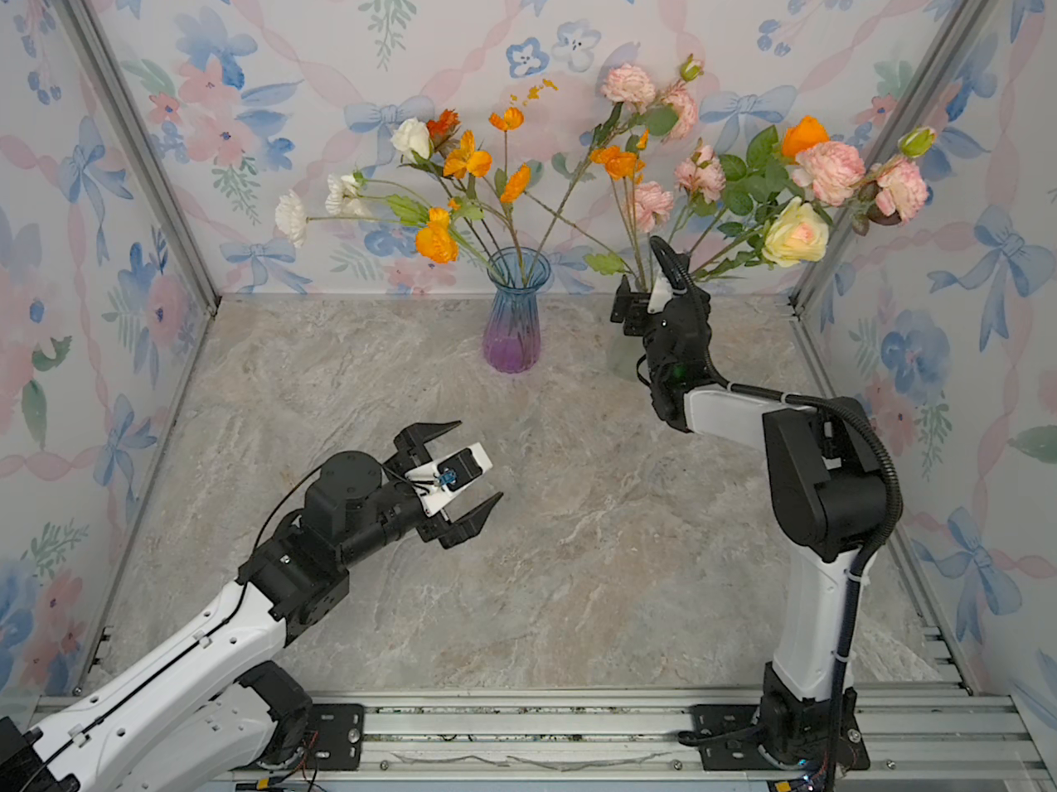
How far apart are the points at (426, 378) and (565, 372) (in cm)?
25.3
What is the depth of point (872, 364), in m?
1.07
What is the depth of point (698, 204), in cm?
90.7
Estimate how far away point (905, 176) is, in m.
0.67
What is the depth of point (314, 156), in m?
1.03
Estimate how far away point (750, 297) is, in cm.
125.5
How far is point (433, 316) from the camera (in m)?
1.22
